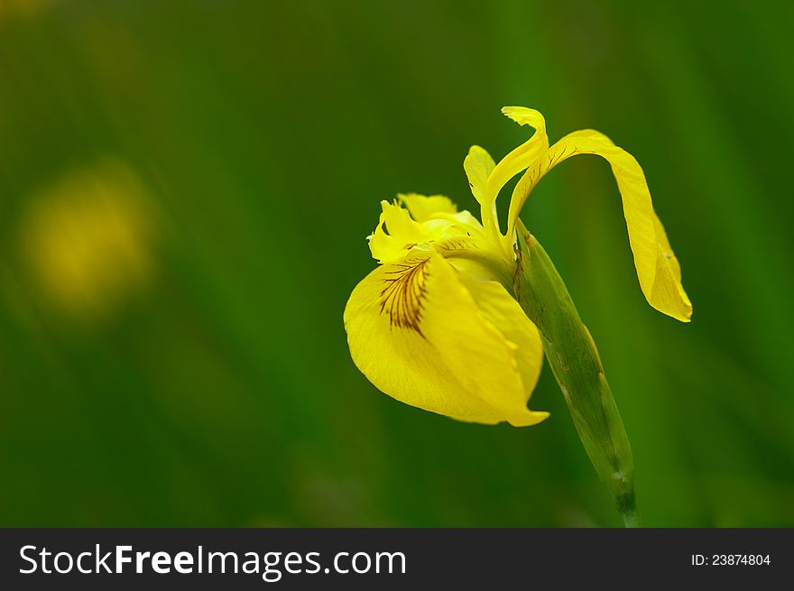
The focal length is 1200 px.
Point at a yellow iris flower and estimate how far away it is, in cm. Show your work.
Location: (471, 290)
Edges: (368, 377), (636, 161)
Size in the image = sqrt((636 - 368)^2 + (377 - 161)^2) = 344 px
Physical size ≈ 7.4 cm
Distance = focal length * physical size / size in the image = 1200 * 7.4 / 344 = 25.8 cm
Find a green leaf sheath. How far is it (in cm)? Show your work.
Location: (576, 372)
Edges: (519, 228), (638, 523)
Size in the image = sqrt((638 - 519)^2 + (523 - 228)^2) = 318 px
Physical size ≈ 6.8 cm
Distance = focal length * physical size / size in the image = 1200 * 6.8 / 318 = 25.7 cm
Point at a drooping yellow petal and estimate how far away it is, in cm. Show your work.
Location: (438, 343)
Edges: (359, 283), (541, 419)
Size in the image = sqrt((541 - 359)^2 + (419 - 283)^2) = 227 px
Physical size ≈ 4.8 cm
Distance = focal length * physical size / size in the image = 1200 * 4.8 / 227 = 25.4 cm
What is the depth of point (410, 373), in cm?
25.4
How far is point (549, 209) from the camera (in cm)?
38.1
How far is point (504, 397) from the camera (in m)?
0.236
